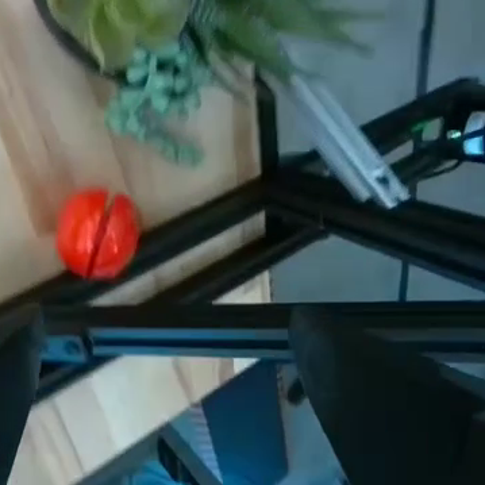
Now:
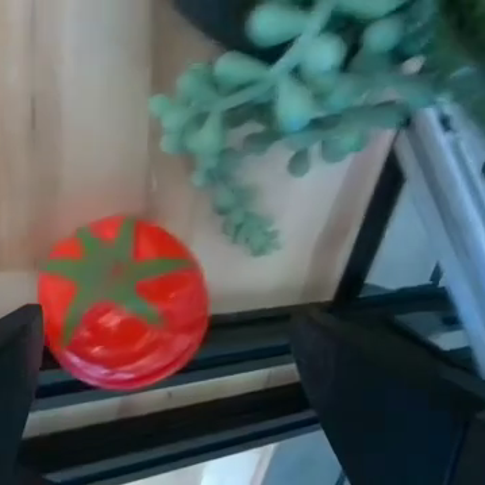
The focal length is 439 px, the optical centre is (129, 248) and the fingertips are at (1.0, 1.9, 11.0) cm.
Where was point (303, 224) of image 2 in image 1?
[217, 136]
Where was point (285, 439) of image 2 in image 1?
[272, 266]
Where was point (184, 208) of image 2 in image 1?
[141, 158]
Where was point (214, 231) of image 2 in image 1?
[164, 163]
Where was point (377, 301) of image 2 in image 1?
[291, 164]
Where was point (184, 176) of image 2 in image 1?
[133, 141]
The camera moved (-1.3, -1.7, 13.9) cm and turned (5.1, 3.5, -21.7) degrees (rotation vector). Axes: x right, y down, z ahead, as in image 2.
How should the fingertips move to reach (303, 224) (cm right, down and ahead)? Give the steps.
Same point in image 1: (217, 136)
Lens distortion: small
Without the rotation = (217, 136) rotated by (-5.1, -3.5, 21.7) degrees = (216, 211)
Parallax in x = 216 - 303 = -87 px
Pixels from centre = 216 - 129 = 87 px
Depth = (focal length * move right - pixels from centre * move ahead) / parallax = (439 * (-1.3) - 87 * 13.9) / (-87) = (-570.7 - 1209.3) / (-87) = -1780 / (-87) = 20.5 cm
Right of the camera = (x - centre x) * depth / focal length = (303 - 129) * 20.5 / 439 = 8.1 cm
Down from the camera = (y - centre y) * depth / focal length = (224 - 248) * 20.5 / 439 = -1.1 cm
Offset = (right, down, depth) - fingertips = (8.1, -1.1, 20.5) - (1.0, 1.9, 11.0) = (7.1, -3.0, 9.5) cm
If I closed now, would that point be between the fingertips? no
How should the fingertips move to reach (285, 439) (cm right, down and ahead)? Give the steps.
Same point in image 1: (272, 266)
Lens distortion: small
Without the rotation = (272, 266) rotated by (-5.1, -3.5, 21.7) degrees = (221, 350)
Parallax in y = 350 - 439 = -89 px
Pixels from centre = 350 - 248 = 102 px
Depth = (focal length * move down - pixels from centre * move ahead) / parallax = (439 * (-1.7) - 102 * 13.9) / (-89) = (-746.3 - 1417.8) / (-89) = -2164.1 / (-89) = 24.3 cm
Right of the camera ≈ 8.8 cm
Down from the camera ≈ 10.8 cm
Offset = (right, down, depth) - fingertips = (8.8, 10.8, 24.3) - (1.0, 1.9, 11.0) = (7.8, 8.9, 13.3) cm
If I closed now, would that point be between the fingertips? no
